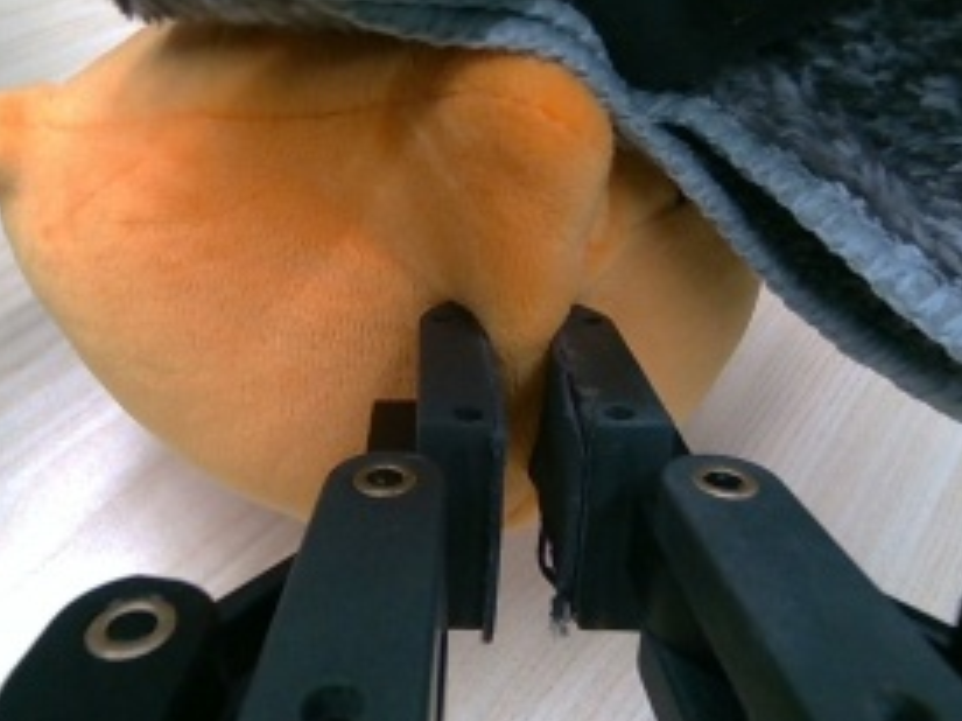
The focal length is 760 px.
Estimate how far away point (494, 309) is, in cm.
9.5
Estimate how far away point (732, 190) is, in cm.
9.6
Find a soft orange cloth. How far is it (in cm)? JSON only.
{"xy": [267, 187], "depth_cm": 10.1}
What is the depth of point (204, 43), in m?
0.10
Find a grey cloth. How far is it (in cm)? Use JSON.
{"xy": [932, 159], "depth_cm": 8.8}
